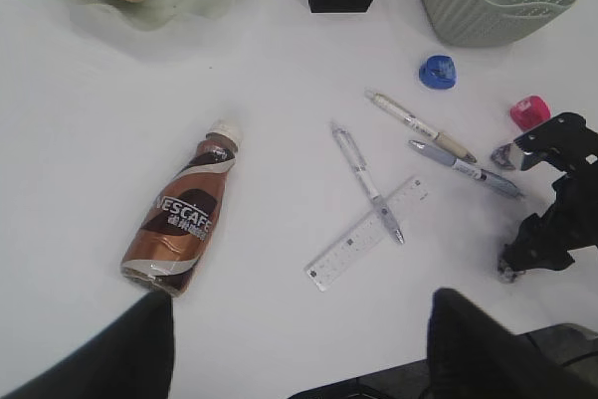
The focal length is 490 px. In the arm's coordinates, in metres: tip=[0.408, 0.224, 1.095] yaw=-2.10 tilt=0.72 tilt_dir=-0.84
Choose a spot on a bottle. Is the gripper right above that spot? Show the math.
Bottle: pixel (171, 239)
Where the gripper would land: (198, 342)
Gap right in the image ≈ -0.030 m
Gap up in the image ≈ 0.080 m
Image right, in the arm's axes = (cos(yaw), sin(yaw)) = (cos(-2.10), sin(-2.10)) = (-0.505, -0.863)
Image up, in the arm's axes = (-sin(yaw), cos(yaw)) = (0.863, -0.505)
Move = gap right × image right + gap up × image up = -0.030 × (-0.505, -0.863) + 0.080 × (0.863, -0.505) = (0.084, -0.015) m
Goal = tip + move = (0.408, 0.224) + (0.084, -0.015) = (0.492, 0.209) m
Length of the move = √(0.084² + (-0.015)²) = 0.085 m
Lined up (within 0.02 m)? 0.085 ≥ 0.02, so no
